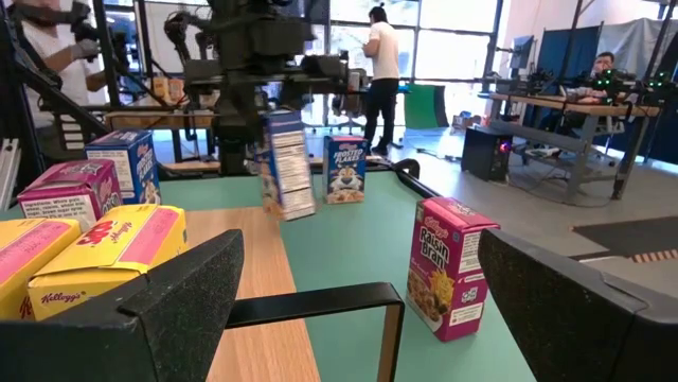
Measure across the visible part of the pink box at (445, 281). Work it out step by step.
Real size ≈ 13.3 cm
Endpoints: (435, 335), (460, 203)
Size in the image = √((460 − 435)² + (335 − 203)²) = 134 px
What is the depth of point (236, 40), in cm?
36.1
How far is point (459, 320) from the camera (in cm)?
32.8
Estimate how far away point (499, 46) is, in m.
4.778
